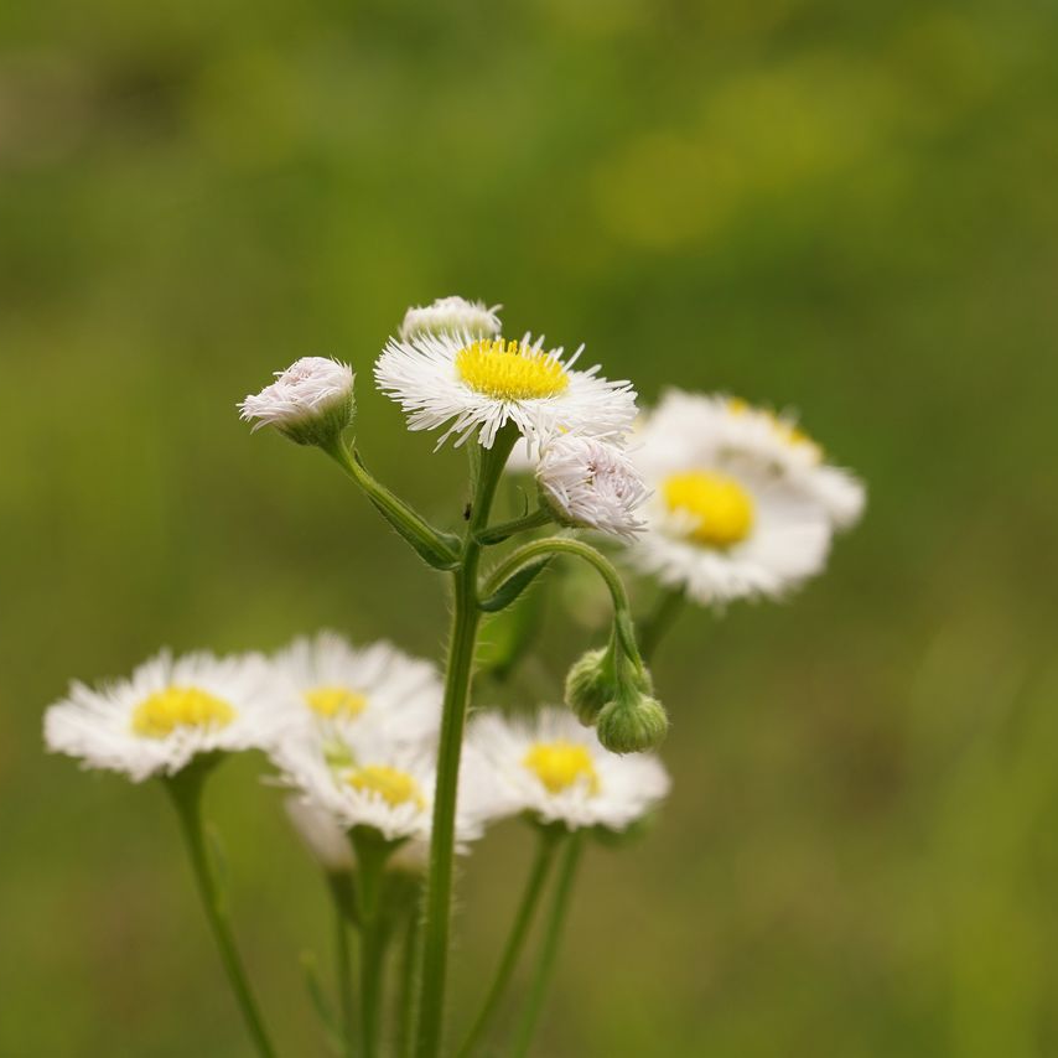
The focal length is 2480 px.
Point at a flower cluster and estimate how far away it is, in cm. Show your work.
Pixel: (349, 746)
Edge pixels: (50, 708), (664, 793)
Size in pixels = sqrt((664 - 50)**2 + (793 - 708)**2) = 620 px
Real size ~ 5.6 cm
Distance from the camera = focal length * real size / size in pixels = 2480 * 5.6 / 620 = 22.4 cm
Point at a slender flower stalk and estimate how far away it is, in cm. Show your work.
Pixel: (398, 509)
Edge pixels: (328, 441), (455, 566)
Size in pixels = sqrt((455 - 328)**2 + (566 - 441)**2) = 178 px
Real size ~ 1.4 cm
Distance from the camera = focal length * real size / size in pixels = 2480 * 1.4 / 178 = 19.5 cm
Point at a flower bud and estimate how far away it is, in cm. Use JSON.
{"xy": [305, 402], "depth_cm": 19.6}
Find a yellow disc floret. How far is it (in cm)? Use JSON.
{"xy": [509, 369], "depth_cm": 20.5}
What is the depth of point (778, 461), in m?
0.26
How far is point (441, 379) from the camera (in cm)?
20.5
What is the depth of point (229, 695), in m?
0.23
